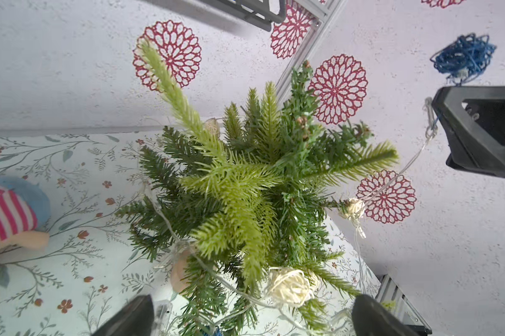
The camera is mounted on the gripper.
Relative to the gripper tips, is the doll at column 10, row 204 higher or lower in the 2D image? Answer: In the 2D image, the doll at column 10, row 204 appears higher than the gripper tips.
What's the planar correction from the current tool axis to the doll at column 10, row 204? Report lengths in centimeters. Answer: The gripper should go 33.3 cm to the left and 6.0 cm down.
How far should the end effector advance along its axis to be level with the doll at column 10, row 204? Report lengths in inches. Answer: 7.0 in forward.
